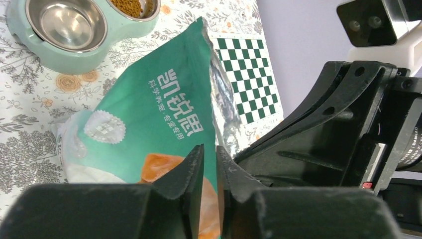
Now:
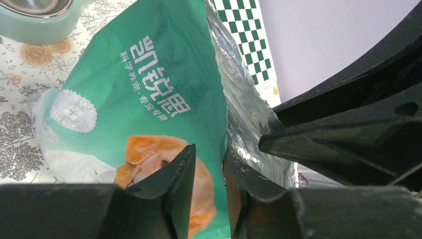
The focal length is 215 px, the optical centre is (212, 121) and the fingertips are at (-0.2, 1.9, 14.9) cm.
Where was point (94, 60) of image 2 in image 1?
[125, 86]
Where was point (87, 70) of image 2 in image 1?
[119, 94]
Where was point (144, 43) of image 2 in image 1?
[169, 74]
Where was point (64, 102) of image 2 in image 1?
[98, 121]
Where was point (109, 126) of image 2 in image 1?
[135, 138]
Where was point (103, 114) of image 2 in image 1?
[131, 129]
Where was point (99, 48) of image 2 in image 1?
[130, 77]
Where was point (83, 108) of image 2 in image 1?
[113, 124]
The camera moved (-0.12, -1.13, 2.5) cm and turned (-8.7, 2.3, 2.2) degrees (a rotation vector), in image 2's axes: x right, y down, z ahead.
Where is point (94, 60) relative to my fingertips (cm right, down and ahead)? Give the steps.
Same point in image 1: (125, 86)
Lens distortion: small, but there's too little parallax to triangulate reliably
Depth by eye ≈ 15.0 cm
Right of the camera = (x - centre x) · depth / focal length = (94 - 212) · 15.0 / 215 = -8.2 cm
Down from the camera = (y - centre y) · depth / focal length = (60 - 121) · 15.0 / 215 = -4.3 cm
Offset = (right, down, depth) - fingertips = (-8.2, -4.3, 15.0) - (-0.2, 1.9, 14.9) = (-8.0, -6.2, 0.1) cm
Between the fingers? no
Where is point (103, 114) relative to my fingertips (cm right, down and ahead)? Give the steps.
Same point in image 1: (131, 129)
Lens distortion: too large to triangulate
Depth by eye ≈ 17.8 cm
Right of the camera = (x - centre x) · depth / focal length = (103 - 212) · 17.8 / 215 = -9.0 cm
Down from the camera = (y - centre y) · depth / focal length = (114 - 121) · 17.8 / 215 = -0.6 cm
Offset = (right, down, depth) - fingertips = (-9.0, -0.6, 17.8) - (-0.2, 1.9, 14.9) = (-8.8, -2.5, 2.9) cm
Between the fingers? no
